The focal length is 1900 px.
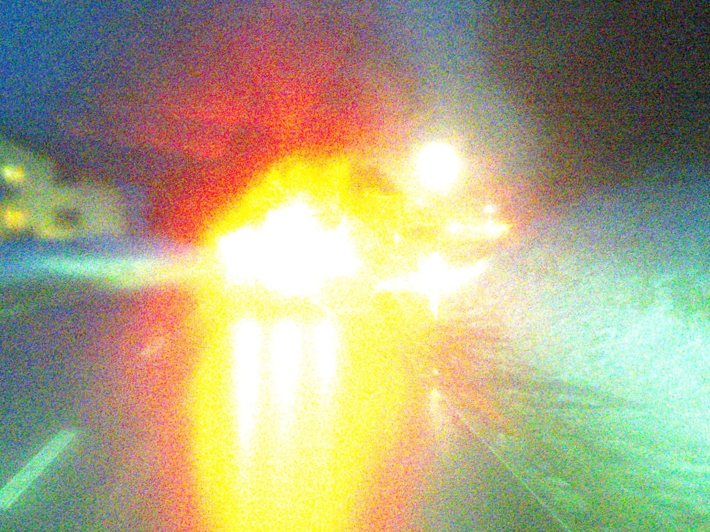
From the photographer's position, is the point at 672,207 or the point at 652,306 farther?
the point at 672,207

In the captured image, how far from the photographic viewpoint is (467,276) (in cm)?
2937

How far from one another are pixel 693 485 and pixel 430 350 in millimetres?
20855

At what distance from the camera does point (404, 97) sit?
31.2 m

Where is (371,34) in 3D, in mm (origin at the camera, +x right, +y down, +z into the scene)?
(272, -3785, 31148)

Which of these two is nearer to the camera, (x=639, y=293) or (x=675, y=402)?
(x=675, y=402)

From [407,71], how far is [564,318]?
776 centimetres

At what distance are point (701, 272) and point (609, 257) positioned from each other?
702 centimetres

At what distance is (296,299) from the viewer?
106ft

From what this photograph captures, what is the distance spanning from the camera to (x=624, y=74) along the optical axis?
37.5 metres

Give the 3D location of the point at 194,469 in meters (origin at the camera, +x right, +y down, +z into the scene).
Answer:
(-1.02, 1.28, 12.04)

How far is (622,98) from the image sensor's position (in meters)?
37.5

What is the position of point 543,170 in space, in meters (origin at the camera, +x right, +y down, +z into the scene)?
(3.08, -1.55, 31.09)

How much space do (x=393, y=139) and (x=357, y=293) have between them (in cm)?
281

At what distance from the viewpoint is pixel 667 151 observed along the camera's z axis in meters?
30.0

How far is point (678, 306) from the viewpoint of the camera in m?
19.1

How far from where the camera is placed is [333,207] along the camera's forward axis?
102ft

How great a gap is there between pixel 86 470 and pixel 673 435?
14.0ft

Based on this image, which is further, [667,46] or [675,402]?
[667,46]

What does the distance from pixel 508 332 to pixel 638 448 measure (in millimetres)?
13717

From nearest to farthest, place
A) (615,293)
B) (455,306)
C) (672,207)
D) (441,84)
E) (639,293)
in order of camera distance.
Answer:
(639,293) → (615,293) → (672,207) → (455,306) → (441,84)

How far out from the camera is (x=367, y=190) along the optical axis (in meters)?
31.2

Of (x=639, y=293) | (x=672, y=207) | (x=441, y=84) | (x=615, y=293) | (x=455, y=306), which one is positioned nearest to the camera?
(x=639, y=293)
